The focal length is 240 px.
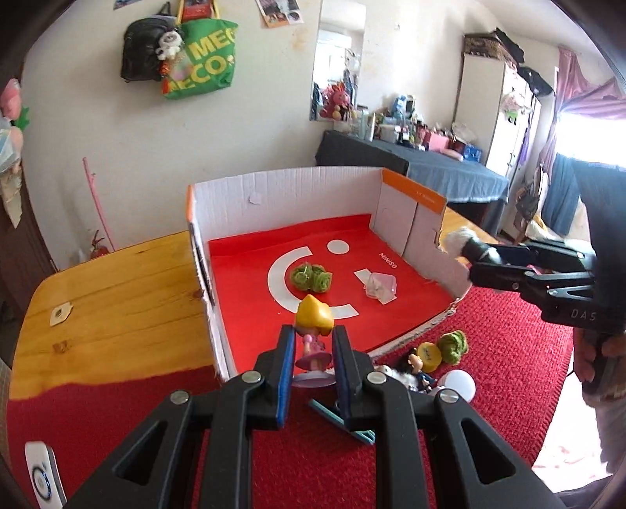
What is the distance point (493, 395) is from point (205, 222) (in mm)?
402

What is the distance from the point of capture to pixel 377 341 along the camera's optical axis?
22.9cm

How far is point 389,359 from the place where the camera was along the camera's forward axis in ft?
0.70

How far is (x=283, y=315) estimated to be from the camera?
25.1cm

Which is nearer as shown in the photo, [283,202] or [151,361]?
[151,361]

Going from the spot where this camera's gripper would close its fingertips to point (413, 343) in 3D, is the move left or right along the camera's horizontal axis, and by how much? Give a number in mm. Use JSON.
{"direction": "right", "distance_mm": 108}

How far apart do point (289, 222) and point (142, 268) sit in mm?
234

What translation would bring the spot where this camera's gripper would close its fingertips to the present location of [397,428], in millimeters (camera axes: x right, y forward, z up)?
(24, -78, -11)

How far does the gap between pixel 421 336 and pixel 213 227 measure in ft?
0.94

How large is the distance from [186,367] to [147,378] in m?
0.04

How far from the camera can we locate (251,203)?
0.981 ft

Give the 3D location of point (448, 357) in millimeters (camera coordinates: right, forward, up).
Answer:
(137, 199, -91)

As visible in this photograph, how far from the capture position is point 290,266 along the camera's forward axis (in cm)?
31.1

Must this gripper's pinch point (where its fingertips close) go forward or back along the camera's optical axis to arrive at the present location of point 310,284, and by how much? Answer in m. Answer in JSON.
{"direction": "forward", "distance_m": 0.143}

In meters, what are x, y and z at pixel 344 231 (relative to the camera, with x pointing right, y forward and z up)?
(0.053, 0.379, 0.056)

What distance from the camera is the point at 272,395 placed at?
0.238 ft

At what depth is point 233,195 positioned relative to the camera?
0.28 meters

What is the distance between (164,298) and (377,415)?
0.28 metres

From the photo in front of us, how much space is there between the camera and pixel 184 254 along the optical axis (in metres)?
0.32

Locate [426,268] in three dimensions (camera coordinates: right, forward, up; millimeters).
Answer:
(162, 312, -3)

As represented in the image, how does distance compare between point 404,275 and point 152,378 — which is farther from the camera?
point 404,275

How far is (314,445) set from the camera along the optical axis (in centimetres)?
15.0

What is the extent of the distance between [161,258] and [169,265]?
0.084 feet

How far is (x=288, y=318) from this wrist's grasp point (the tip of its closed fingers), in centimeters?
12.2
